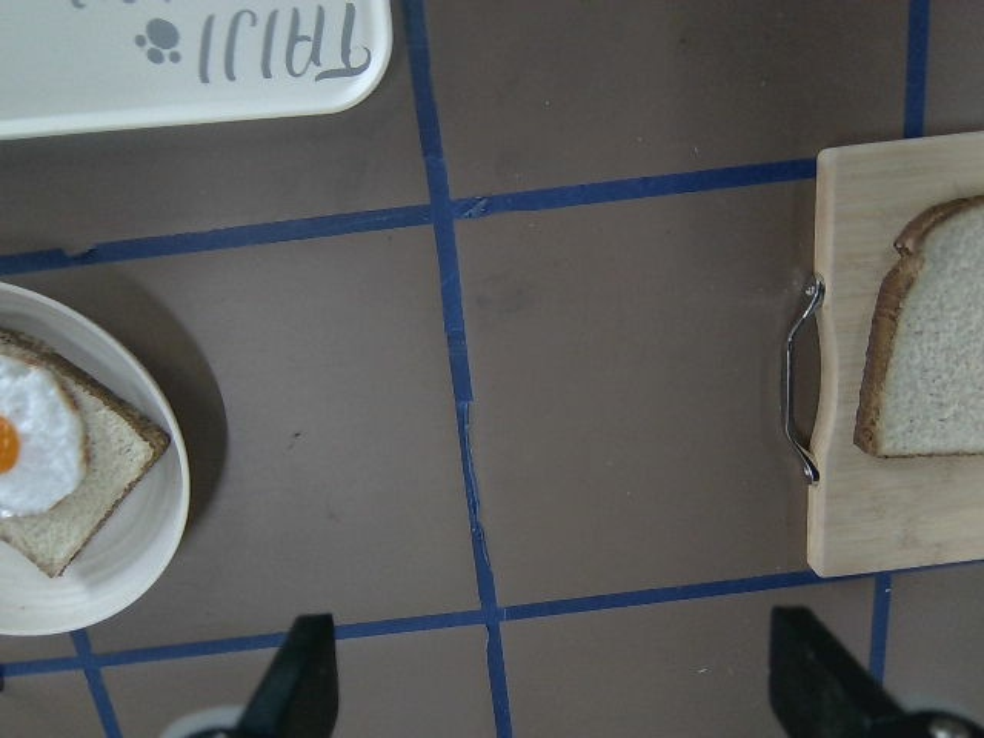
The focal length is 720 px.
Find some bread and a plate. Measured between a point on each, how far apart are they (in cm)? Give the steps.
Bread: at (920, 408), depth ≈ 36.8 cm
Plate: at (128, 554), depth ≈ 40.1 cm
Offset across the image ≈ 43.3 cm
Depth offset = 40.1 - 36.8 = 3.3 cm
Total distance = √(offset across the image² + depth offset²) = √(43.3² + 3.3²) = 43.4 cm
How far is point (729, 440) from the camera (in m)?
0.400
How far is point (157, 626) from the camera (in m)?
0.427
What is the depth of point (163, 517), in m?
0.389
